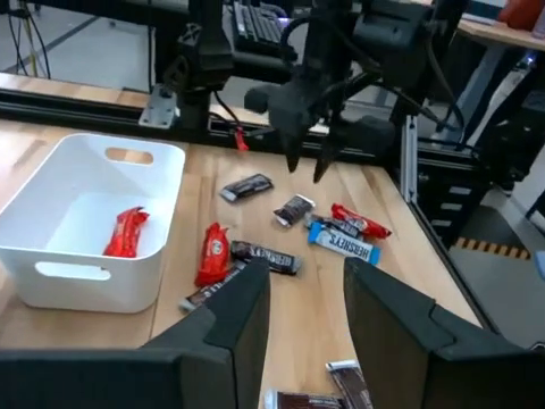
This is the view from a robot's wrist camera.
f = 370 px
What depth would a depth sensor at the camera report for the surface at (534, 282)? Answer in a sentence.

The scene depth at the surface at (534, 282) is 1.84 m.

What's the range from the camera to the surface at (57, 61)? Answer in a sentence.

The picture puts the surface at (57, 61) at a depth of 2.87 m.

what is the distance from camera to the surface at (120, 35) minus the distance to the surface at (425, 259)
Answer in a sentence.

Seen from the camera, the surface at (120, 35) lies further off than the surface at (425, 259) by about 3.19 m.

